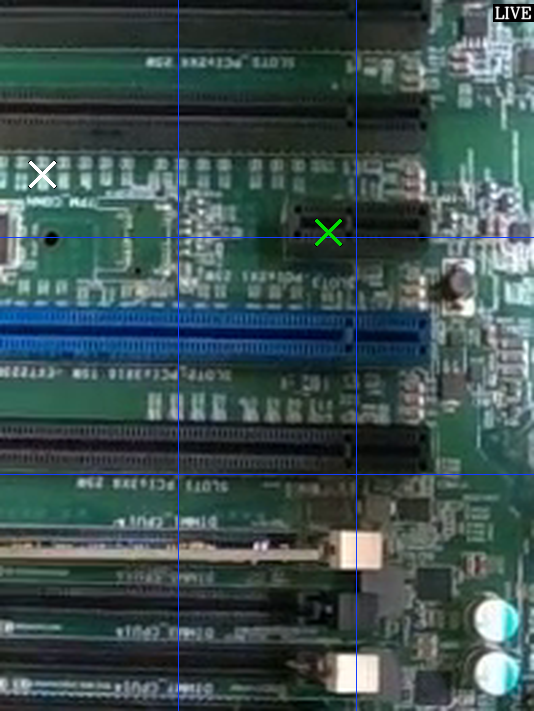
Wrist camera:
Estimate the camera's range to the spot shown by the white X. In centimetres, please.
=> It's roughly 20.5 centimetres from the lens.
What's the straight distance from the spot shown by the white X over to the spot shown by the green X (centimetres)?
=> Close to 5.6 centimetres.
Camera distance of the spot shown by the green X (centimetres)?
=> The spot shown by the green X sits about 19.8 centimetres away.
